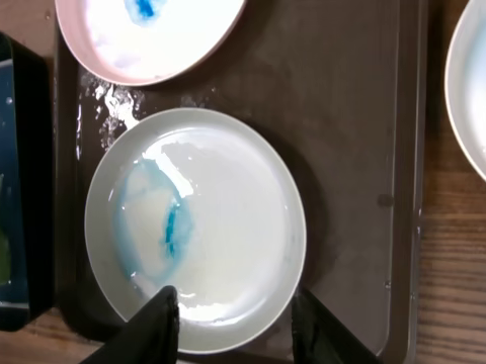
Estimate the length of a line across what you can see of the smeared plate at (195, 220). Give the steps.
Real span ≈ 18.9 cm
Edges: (96, 171), (296, 285)
Span in the image = √((296 - 96)² + (285 - 171)²) = 230 px
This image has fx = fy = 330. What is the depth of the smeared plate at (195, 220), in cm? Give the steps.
Distance = focal length × real span / span in the image = 330 × 18.9 / 230 = 27.1 cm
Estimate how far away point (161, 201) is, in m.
0.275
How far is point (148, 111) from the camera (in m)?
0.282
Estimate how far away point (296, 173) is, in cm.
24.0
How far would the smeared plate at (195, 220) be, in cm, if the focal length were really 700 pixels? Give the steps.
Distance = focal length × real span / span in the image = 700 × 18.9 / 230 = 57.5 cm
